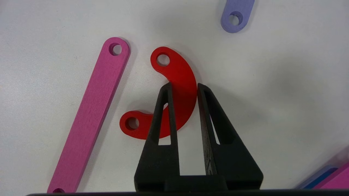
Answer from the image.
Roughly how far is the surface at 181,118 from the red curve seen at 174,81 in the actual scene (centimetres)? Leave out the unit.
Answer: 2.7
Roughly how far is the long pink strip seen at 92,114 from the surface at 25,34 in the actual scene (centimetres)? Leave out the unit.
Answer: 7.5
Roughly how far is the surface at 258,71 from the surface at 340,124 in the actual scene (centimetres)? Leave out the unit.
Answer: 7.8
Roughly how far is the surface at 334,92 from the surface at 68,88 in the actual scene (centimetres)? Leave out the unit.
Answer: 20.3
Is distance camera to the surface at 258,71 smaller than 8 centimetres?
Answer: no
